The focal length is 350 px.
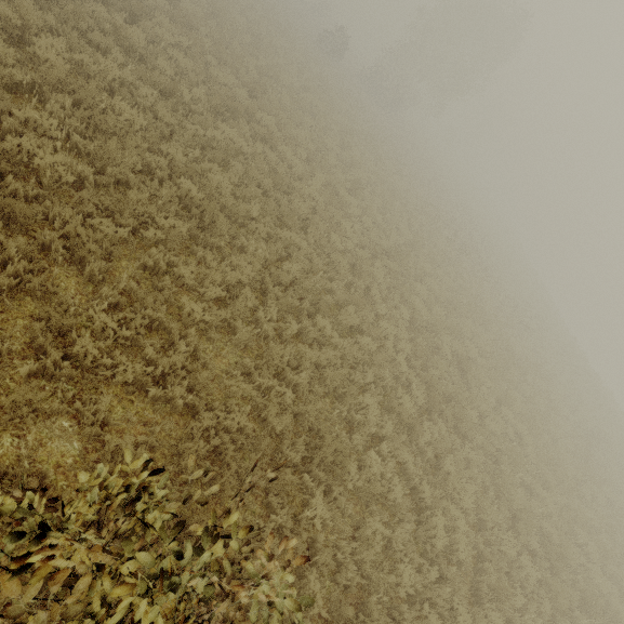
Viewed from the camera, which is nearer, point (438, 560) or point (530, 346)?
point (438, 560)

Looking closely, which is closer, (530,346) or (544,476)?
(544,476)

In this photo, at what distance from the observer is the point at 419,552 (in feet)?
21.8

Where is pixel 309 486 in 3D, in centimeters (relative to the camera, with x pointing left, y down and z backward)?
(4, 277, -559)

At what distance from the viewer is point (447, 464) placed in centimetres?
796

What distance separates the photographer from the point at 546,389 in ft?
55.6

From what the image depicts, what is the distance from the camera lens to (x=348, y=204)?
45.7ft

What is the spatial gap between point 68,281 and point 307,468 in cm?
468

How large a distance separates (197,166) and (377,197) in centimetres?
1039

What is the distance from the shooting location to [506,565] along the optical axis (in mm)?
7938

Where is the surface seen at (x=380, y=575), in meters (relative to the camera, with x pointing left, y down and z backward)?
(-1.02, 3.97, -5.32)

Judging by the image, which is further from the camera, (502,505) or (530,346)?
(530,346)

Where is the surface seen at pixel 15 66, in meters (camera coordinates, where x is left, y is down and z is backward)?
(5.26, -4.36, -5.94)

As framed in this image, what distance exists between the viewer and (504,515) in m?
8.77

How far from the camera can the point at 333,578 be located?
5136 millimetres

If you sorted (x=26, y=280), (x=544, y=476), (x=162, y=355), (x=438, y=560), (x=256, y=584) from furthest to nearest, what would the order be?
(x=544, y=476) → (x=438, y=560) → (x=162, y=355) → (x=26, y=280) → (x=256, y=584)

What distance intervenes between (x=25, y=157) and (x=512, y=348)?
1917 cm

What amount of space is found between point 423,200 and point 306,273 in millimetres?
17765

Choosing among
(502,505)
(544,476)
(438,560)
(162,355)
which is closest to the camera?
(162,355)

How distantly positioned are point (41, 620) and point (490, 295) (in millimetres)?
22864

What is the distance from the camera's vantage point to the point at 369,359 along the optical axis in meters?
8.47
